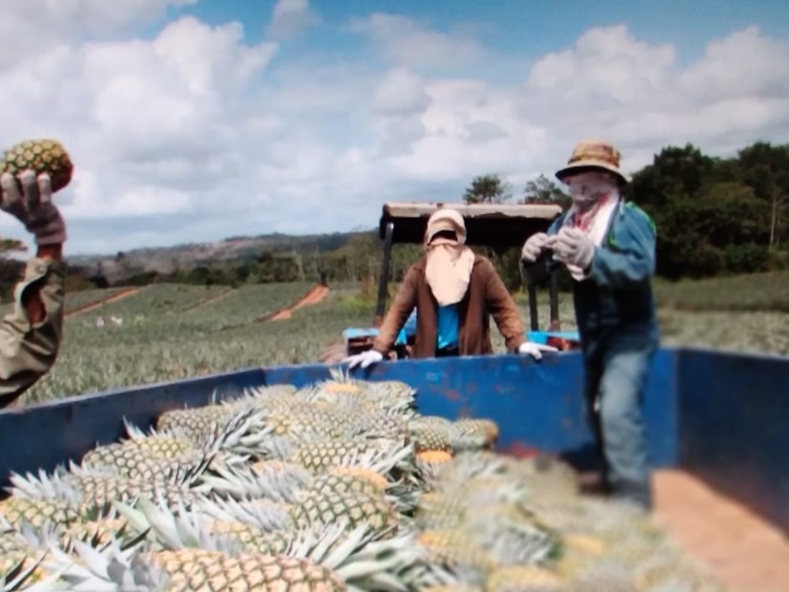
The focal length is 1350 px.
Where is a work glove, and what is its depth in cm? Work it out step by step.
Location: (33, 206)
Endpoints: (8, 172), (60, 243)
Apparent size = √((60 - 8)² + (243 - 172)²) = 88 px
Physical size ≈ 18.1 cm
Distance = focal length × physical size / apparent size = 1350 × 18.1 / 88 = 277.7 cm
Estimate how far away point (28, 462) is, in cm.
331.7
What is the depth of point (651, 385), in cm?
108.6
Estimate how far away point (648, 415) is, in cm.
108.9
